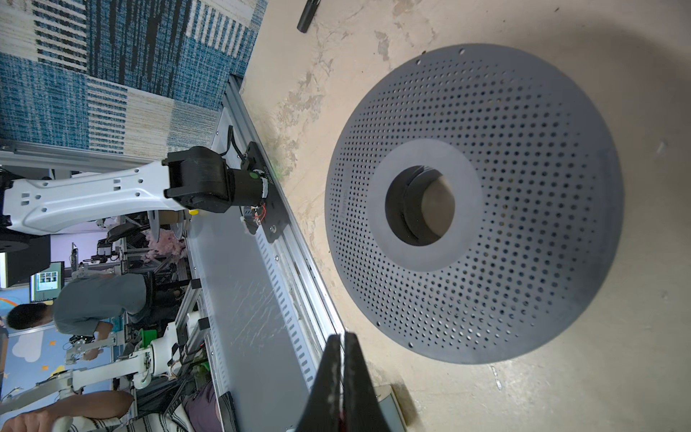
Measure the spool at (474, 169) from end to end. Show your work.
Physical size ≈ 18.2 cm
Endpoints: (474, 44), (474, 364)
Size in pixels = 364 - 44 = 320 px
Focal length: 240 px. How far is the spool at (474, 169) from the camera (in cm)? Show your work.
Depth = focal length × physical size / size in pixels = 240 × 18.2 / 320 = 13.7 cm
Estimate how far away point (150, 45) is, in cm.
49.1
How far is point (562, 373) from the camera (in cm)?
16.9
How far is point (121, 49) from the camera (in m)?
0.48
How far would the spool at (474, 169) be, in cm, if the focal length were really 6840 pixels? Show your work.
Depth = focal length × physical size / size in pixels = 6840 × 18.2 / 320 = 389.0 cm
